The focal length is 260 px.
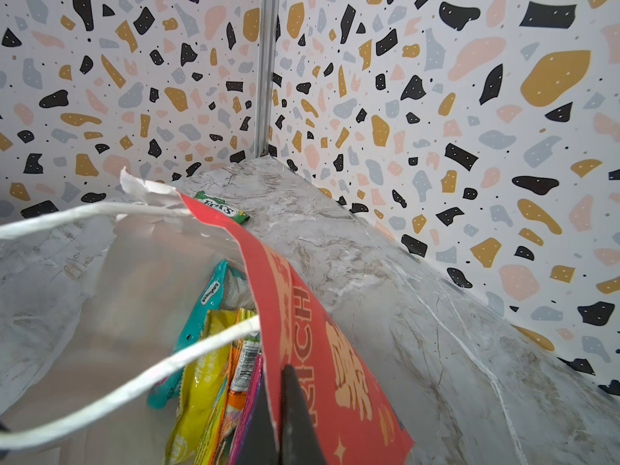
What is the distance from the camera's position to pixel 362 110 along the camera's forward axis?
57.9 cm

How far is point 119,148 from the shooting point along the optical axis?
21.80 inches

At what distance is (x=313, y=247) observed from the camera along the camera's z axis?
54.0cm

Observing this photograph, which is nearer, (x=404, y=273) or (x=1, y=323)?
(x=1, y=323)

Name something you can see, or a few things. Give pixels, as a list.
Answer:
- bag [316, 322]

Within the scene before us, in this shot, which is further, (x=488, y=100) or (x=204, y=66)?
(x=204, y=66)

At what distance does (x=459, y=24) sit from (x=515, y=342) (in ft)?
1.576

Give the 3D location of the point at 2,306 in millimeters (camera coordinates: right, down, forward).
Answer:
(-438, 99, 323)

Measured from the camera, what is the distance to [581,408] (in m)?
0.410

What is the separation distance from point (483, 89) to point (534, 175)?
144 millimetres

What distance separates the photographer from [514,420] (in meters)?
0.376

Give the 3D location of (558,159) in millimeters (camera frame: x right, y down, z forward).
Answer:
(347, -96, 411)

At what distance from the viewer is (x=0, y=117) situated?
0.396 metres

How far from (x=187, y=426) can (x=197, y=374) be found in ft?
0.135

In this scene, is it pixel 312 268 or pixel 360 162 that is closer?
pixel 312 268

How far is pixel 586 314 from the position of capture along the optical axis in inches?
17.67

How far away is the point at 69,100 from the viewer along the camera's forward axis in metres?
0.453

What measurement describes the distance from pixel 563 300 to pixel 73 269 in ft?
2.590
